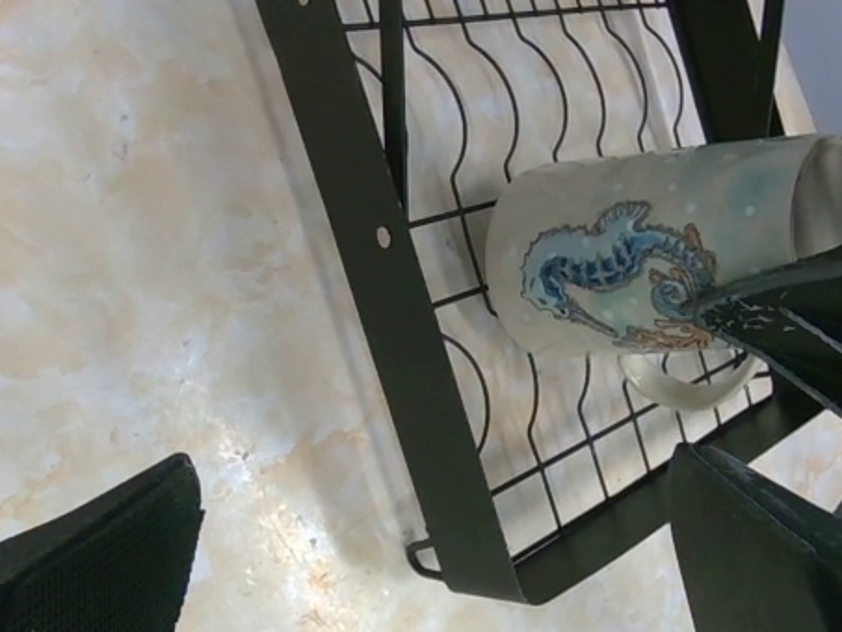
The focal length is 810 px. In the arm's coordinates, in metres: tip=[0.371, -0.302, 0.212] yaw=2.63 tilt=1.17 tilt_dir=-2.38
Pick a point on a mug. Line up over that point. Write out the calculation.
Mug: at (625, 233)
Going straight down, the gripper lands at: (157, 498)
Gap right in the image ≈ 0.138 m
Gap up in the image ≈ 0.102 m
Image right, in the arm's axes = (cos(yaw), sin(yaw)) = (cos(2.63), sin(2.63)) = (-0.872, 0.490)
Image up, in the arm's axes = (-sin(yaw), cos(yaw)) = (-0.490, -0.872)
Move = gap right × image right + gap up × image up = 0.138 × (-0.872, 0.490) + 0.102 × (-0.490, -0.872) = (-0.170, -0.021) m
New position = tip + move = (0.371, -0.302) + (-0.170, -0.021) = (0.201, -0.323) m
Length of the move = √((-0.170)² + (-0.021)²) = 0.171 m
Lined up already (within 0.02 m)? 0.171 ≥ 0.02, so no
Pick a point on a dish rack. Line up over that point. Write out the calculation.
Dish rack: at (487, 49)
Going straight down, the gripper lands at: (157, 498)
Gap right in the image ≈ 0.151 m
Gap up in the image ≈ 0.241 m
Image right, in the arm's axes = (cos(yaw), sin(yaw)) = (cos(2.63), sin(2.63)) = (-0.872, 0.490)
Image up, in the arm's axes = (-sin(yaw), cos(yaw)) = (-0.490, -0.872)
Move = gap right × image right + gap up × image up = 0.151 × (-0.872, 0.490) + 0.241 × (-0.490, -0.872) = (-0.250, -0.136) m
New position = tip + move = (0.371, -0.302) + (-0.250, -0.136) = (0.121, -0.438) m
Length of the move = √((-0.250)² + (-0.136)²) = 0.285 m
Lined up already (within 0.02 m)? 0.285 ≥ 0.02, so no
